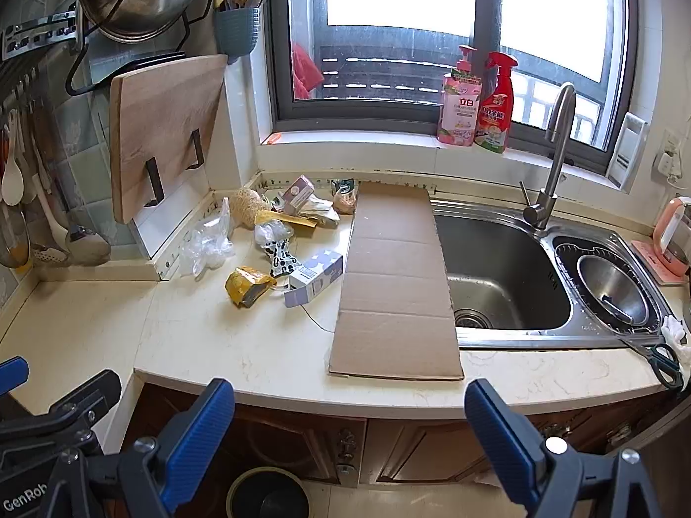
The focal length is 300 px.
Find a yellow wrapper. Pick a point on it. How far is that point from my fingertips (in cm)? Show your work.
Where the fingertips would meet: at (351, 379), depth ≈ 12.9 cm
Yellow wrapper: at (249, 285), depth ≈ 40.4 cm
Forward = object depth − fingertip depth = 40.4 − 12.9 = 27.5 cm
Right of the fingertips ≈ -13.9 cm
Down from the fingertips ≈ -5.0 cm
Straight-line distance = √(forward² + right² + down²) = √(27.5² + (-13.9)² + (-5.0)²) = 31.2 cm
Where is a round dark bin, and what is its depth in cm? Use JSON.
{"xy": [268, 507], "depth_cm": 77.6}
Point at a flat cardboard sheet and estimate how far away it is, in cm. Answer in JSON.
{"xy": [395, 282], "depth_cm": 44.8}
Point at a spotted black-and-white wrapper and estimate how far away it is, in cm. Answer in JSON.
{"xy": [280, 257], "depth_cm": 47.3}
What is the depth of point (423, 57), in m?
0.582
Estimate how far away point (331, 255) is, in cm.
45.1
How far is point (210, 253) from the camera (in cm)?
46.6
